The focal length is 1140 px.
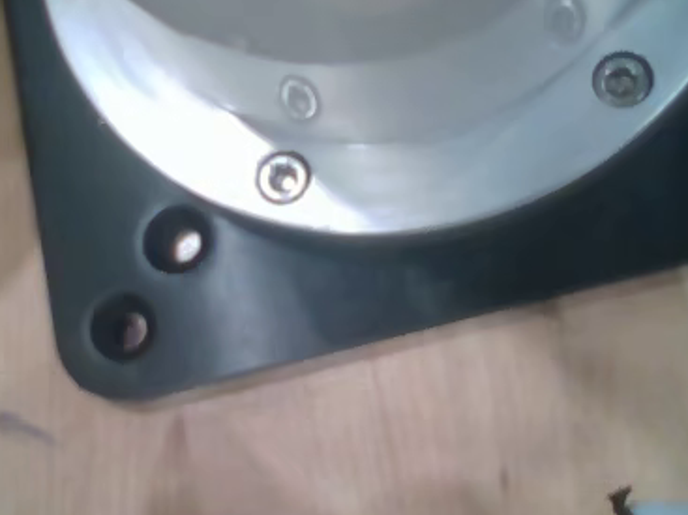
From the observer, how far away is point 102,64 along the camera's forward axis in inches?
7.51

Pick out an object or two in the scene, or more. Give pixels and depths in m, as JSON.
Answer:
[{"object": "metal flange", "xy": [362, 137], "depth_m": 0.177}, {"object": "black base plate", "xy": [269, 304], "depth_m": 0.190}]

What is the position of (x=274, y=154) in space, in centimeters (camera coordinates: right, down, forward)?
(-1.1, -1.6, 18.1)

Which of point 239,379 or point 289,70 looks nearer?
point 289,70

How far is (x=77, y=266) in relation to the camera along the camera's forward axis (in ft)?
0.647

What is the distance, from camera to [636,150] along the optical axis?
0.183 metres

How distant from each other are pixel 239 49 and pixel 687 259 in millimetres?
76

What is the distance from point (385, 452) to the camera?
186 millimetres

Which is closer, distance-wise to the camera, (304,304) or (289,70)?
(289,70)

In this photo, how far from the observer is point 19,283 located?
204 mm

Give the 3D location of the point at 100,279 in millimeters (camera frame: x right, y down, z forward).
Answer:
(-42, 4, 196)

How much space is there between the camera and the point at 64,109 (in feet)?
0.667

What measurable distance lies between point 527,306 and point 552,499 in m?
0.030

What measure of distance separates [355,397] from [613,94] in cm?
6.3

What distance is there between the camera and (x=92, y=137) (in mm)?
201

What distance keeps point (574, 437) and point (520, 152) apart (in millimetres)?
45

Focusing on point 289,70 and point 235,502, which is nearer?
point 289,70

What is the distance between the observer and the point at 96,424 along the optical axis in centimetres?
19.6
